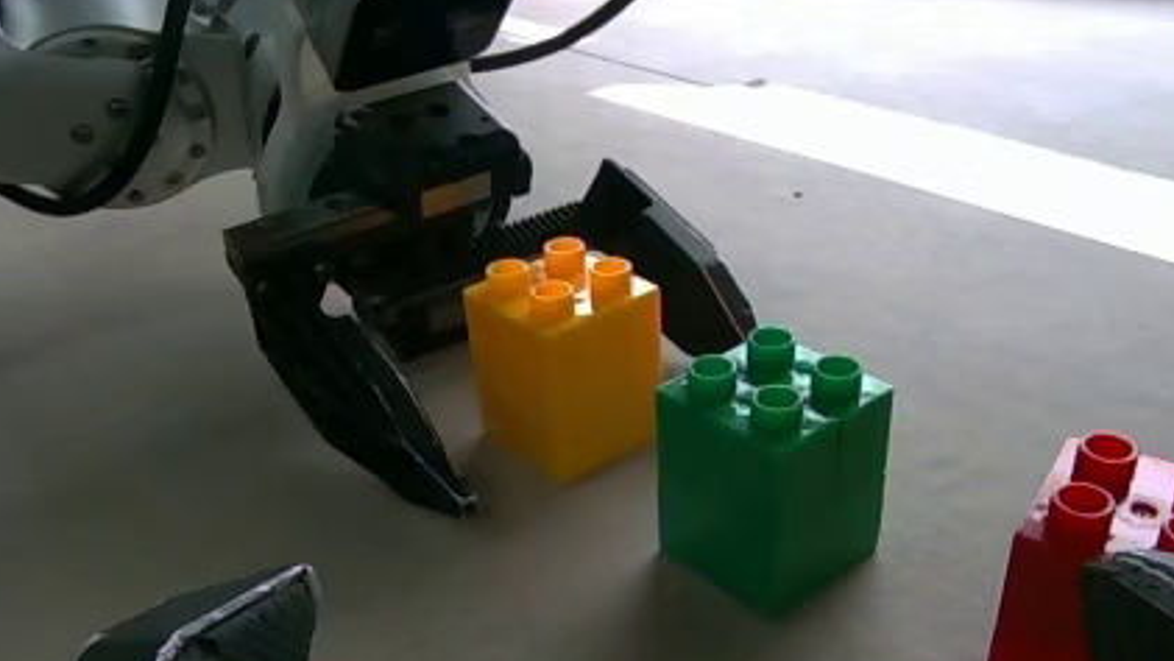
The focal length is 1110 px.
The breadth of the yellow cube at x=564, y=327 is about 0.04 m.
